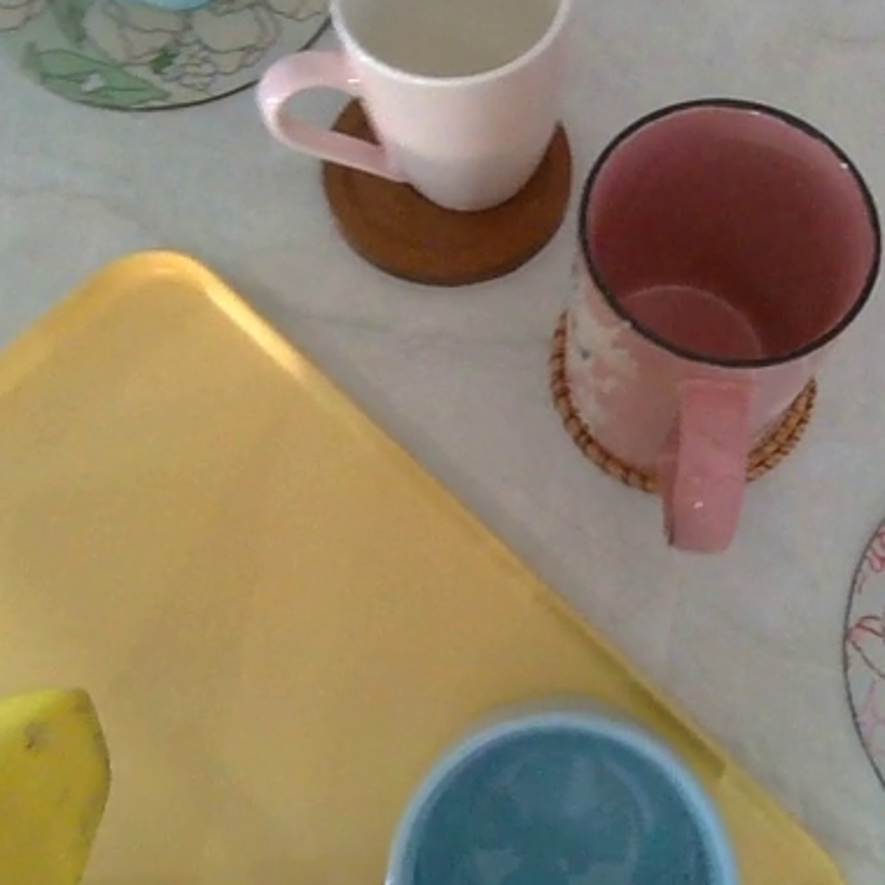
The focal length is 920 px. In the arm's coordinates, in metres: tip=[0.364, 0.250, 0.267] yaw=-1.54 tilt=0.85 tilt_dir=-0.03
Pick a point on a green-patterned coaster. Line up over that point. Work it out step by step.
Green-patterned coaster: at (157, 59)
Going straight down, the gripper lands at: (518, 755)
Offset right in the image ≈ -0.168 m
Offset up in the image ≈ 0.304 m
Image right, in the arm's axes = (cos(yaw), sin(yaw)) = (cos(-1.54), sin(-1.54)) = (0.031, -1.000)
Image up, in the arm's axes = (-sin(yaw), cos(yaw)) = (1.000, 0.031)
Move = offset right * image right + offset up * image up = -0.168 * (0.031, -1.000) + 0.304 * (1.000, 0.031) = (0.299, 0.177) m
Target = tip + move = (0.364, 0.250) + (0.299, 0.177) = (0.663, 0.427) m
Distance to move = sqrt(0.299^2 + 0.177^2) = 0.347 m
Lined up to begin with (within 0.02 m)? 0.347 >= 0.02, so no
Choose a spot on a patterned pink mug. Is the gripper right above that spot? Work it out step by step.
Patterned pink mug: at (718, 293)
Going straight down, the gripper lands at: (518, 755)
Offset right in the image ≈ 0.080 m
Offset up in the image ≈ 0.170 m
Image right, in the arm's axes = (cos(yaw), sin(yaw)) = (cos(-1.54), sin(-1.54)) = (0.031, -1.000)
Image up, in the arm's axes = (-sin(yaw), cos(yaw)) = (1.000, 0.031)
Move = offset right * image right + offset up * image up = 0.080 * (0.031, -1.000) + 0.170 * (1.000, 0.031) = (0.172, -0.075) m
Target = tip + move = (0.364, 0.250) + (0.172, -0.075) = (0.536, 0.175) m
Distance to move = sqrt(0.172^2 + (-0.075)^2) = 0.188 m
Lined up (within 0.02 m)? 0.188 >= 0.02, so no
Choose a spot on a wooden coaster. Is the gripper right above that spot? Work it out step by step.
Wooden coaster: at (402, 244)
Going straight down, the gripper lands at: (518, 755)
Offset right in the image ≈ -0.047 m
Offset up in the image ≈ 0.201 m
Image right, in the arm's axes = (cos(yaw), sin(yaw)) = (cos(-1.54), sin(-1.54)) = (0.031, -1.000)
Image up, in the arm's axes = (-sin(yaw), cos(yaw)) = (1.000, 0.031)
Move = offset right * image right + offset up * image up = -0.047 * (0.031, -1.000) + 0.201 * (1.000, 0.031) = (0.200, 0.053) m
Target = tip + move = (0.364, 0.250) + (0.200, 0.053) = (0.564, 0.303) m
Distance to move = sqrt(0.200^2 + 0.053^2) = 0.207 m
Lined up (within 0.02 m)? 0.207 >= 0.02, so no
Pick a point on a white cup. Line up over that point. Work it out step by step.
White cup: at (442, 36)
Going straight down, the gripper lands at: (518, 755)
Offset right in the image ≈ -0.030 m
Offset up in the image ≈ 0.268 m
Image right, in the arm's axes = (cos(yaw), sin(yaw)) = (cos(-1.54), sin(-1.54)) = (0.031, -1.000)
Image up, in the arm's axes = (-sin(yaw), cos(yaw)) = (1.000, 0.031)
Move = offset right * image right + offset up * image up = -0.030 * (0.031, -1.000) + 0.268 * (1.000, 0.031) = (0.267, 0.038) m
Target = tip + move = (0.364, 0.250) + (0.267, 0.038) = (0.631, 0.288) m
Distance to move = sqrt(0.267^2 + 0.038^2) = 0.270 m
Lined up to begin with (within 0.02 m)? 0.270 >= 0.02, so no
